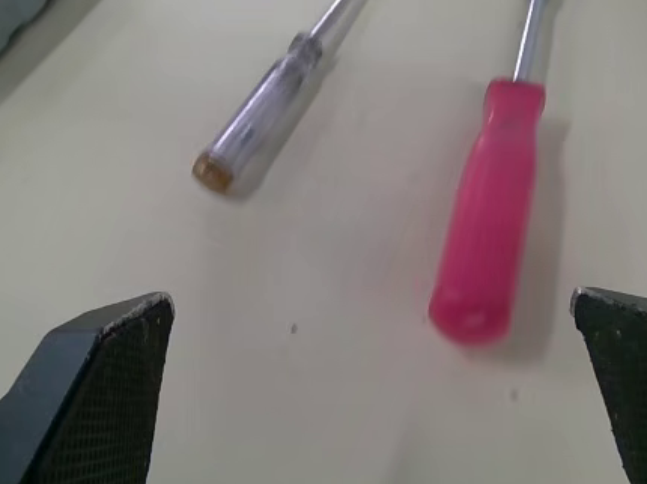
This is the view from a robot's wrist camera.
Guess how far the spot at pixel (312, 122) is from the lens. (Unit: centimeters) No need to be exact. 20cm
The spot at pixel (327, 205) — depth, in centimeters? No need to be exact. 18cm
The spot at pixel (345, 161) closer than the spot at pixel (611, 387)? nope
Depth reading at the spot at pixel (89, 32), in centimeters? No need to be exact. 24cm
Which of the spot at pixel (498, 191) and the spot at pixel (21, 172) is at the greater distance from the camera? the spot at pixel (21, 172)
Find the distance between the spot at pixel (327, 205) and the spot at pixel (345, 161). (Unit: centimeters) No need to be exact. 2cm
